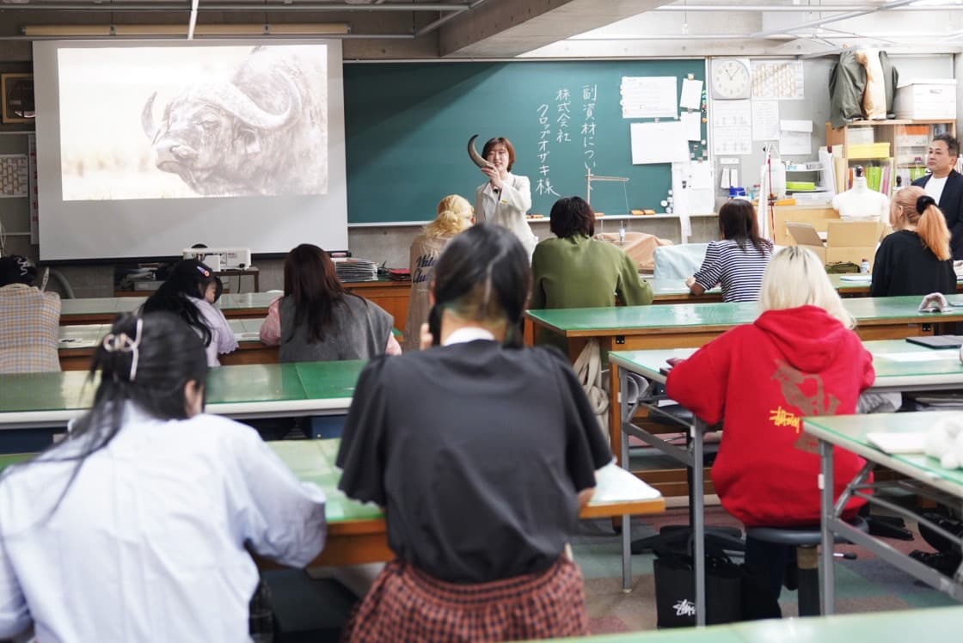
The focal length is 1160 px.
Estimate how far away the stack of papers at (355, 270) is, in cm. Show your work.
Edges: (334, 269), (377, 269)
Real size ≈ 30.2 cm
Size in pixels = 377 - 334 = 43 px
Depth = focal length * real size / size in pixels = 1160 * 30.2 / 43 = 814.7 cm
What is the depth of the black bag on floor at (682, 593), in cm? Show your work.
Edges: (654, 591), (742, 591)
Real size ≈ 25.3 cm
Size in pixels = 742 - 654 = 88 px
Depth = focal length * real size / size in pixels = 1160 * 25.3 / 88 = 333.5 cm
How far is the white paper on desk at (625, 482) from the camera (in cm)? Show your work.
Edges: (589, 502), (661, 496)
Real size ≈ 14.4 cm
Size in pixels = sqrt((661 - 589)^2 + (502 - 496)^2) = 72 px
Depth = focal length * real size / size in pixels = 1160 * 14.4 / 72 = 232.0 cm
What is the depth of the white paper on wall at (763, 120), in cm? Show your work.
Edges: (765, 100), (765, 141)
Real size ≈ 35.4 cm
Size in pixels = 141 - 100 = 41 px
Depth = focal length * real size / size in pixels = 1160 * 35.4 / 41 = 1001.6 cm
